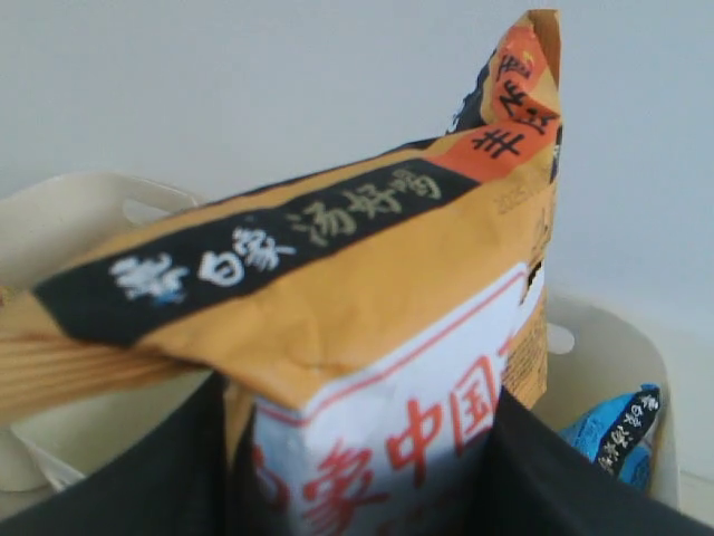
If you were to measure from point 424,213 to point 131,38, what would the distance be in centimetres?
46.3

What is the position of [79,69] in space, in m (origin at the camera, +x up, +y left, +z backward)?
(0.162, 0.255, -0.515)

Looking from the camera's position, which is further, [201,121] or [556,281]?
[201,121]

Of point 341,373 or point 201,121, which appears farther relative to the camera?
point 201,121

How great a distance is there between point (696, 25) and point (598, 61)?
0.048 metres

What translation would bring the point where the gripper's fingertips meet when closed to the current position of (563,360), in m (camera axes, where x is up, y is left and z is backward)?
(-0.054, -0.157, -0.293)

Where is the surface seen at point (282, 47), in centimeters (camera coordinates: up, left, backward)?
(14.3, 5.2, -40.2)

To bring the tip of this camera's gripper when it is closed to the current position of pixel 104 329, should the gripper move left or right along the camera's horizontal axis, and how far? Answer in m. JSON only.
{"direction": "left", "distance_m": 0.028}

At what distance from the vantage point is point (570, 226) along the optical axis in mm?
373

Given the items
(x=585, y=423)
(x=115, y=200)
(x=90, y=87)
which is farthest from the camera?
(x=115, y=200)

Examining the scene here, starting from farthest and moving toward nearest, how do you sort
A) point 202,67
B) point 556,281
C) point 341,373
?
point 202,67 → point 556,281 → point 341,373

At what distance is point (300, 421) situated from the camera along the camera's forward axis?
2.49 inches

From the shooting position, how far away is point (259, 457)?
68mm

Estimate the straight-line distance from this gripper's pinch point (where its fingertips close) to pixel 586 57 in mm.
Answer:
271

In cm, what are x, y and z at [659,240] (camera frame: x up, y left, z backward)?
(0.3, -19.2, -35.0)

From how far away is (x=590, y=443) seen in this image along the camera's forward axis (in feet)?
0.971

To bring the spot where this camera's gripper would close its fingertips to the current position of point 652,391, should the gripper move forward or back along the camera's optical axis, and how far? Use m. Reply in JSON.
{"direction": "forward", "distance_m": 0.193}

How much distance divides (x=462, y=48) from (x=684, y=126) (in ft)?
0.439

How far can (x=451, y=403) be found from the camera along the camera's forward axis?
7.7 cm

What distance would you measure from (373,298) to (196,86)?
43.4 centimetres

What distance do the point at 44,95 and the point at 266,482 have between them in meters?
0.603

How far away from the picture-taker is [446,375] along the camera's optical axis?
0.075 meters

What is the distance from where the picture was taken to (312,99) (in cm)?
41.4

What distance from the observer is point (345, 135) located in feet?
1.369

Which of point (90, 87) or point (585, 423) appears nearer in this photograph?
point (585, 423)

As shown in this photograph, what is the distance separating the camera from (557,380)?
1.387 feet

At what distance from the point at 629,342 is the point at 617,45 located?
0.617 feet
